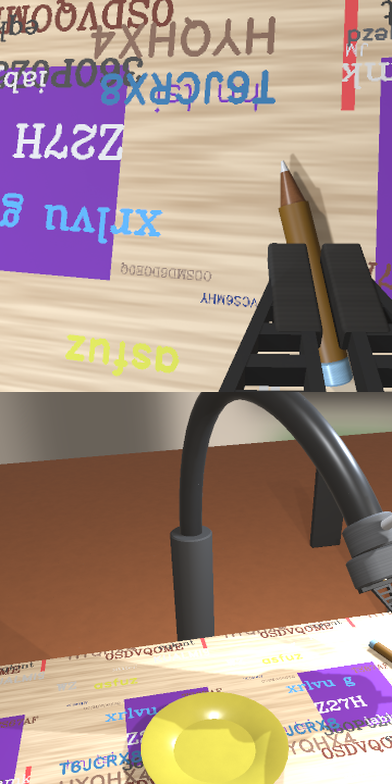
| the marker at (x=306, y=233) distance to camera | 0.17 meters. |
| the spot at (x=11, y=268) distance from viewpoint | 0.23 meters. |
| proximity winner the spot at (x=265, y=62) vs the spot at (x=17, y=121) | The spot at (x=265, y=62). |
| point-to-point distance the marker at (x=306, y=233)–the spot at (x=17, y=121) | 0.16 meters. |
